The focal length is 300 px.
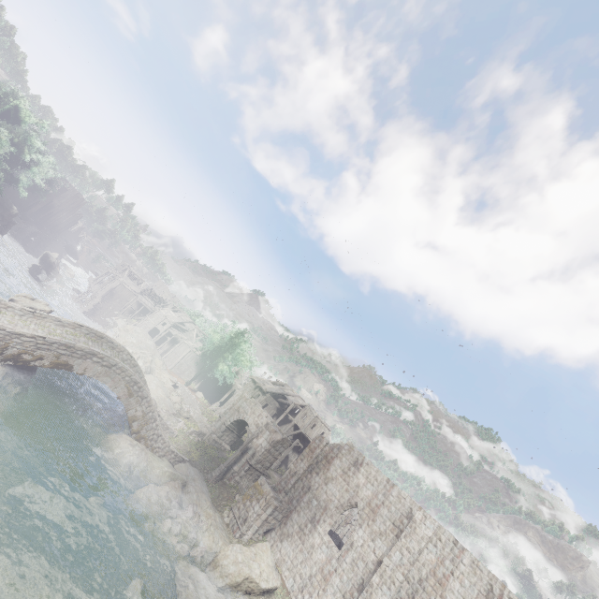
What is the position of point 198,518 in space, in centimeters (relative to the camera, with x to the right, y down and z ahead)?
(-681, 1486, 2028)

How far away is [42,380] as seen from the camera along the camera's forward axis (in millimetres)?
21562

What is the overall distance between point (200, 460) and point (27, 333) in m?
17.7

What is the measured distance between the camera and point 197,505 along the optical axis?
858 inches

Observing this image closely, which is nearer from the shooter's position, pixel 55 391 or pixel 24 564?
pixel 24 564

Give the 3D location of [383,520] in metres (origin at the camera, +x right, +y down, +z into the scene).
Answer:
(5.58, 14.74, 19.94)

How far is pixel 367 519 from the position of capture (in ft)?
66.9

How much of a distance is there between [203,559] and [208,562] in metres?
0.35

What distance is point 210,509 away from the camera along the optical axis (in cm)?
2189

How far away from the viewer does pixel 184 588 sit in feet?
49.4

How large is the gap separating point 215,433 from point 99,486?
589 inches

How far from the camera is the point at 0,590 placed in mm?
10000

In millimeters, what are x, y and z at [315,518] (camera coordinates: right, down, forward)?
(1209, 16133, 22109)

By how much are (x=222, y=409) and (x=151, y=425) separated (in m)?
22.5

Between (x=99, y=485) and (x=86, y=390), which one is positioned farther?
(x=86, y=390)

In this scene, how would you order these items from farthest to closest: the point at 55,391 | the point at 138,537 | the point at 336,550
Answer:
the point at 55,391
the point at 336,550
the point at 138,537

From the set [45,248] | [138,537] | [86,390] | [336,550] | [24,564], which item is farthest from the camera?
[45,248]

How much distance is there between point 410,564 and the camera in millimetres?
17453

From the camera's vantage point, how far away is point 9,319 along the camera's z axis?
60.3 ft

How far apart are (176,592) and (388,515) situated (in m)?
13.1

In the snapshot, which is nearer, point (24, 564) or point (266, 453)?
point (24, 564)

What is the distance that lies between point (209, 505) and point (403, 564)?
44.7 feet

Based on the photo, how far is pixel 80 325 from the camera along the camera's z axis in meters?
21.4
